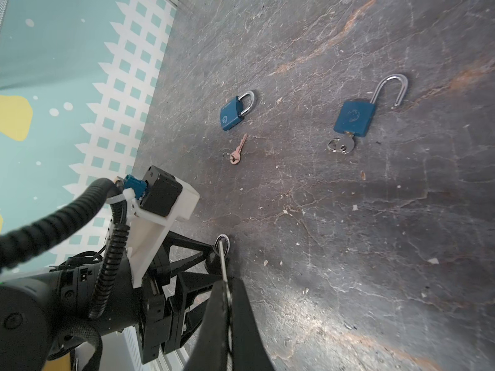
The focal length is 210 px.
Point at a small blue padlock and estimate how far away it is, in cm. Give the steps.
Pixel: (233, 112)
Endpoints: (220, 123), (254, 95)
Size in pixels = sqrt((254 - 220)^2 + (123 - 95)^2) = 44 px
Real size: about 6.1 cm
Depth = focal length * real size / size in pixels = 210 * 6.1 / 44 = 29.1 cm
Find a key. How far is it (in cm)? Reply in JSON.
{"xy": [235, 159], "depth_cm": 28.9}
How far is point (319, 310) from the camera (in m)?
0.17
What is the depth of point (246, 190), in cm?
26.2
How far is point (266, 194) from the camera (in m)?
0.24
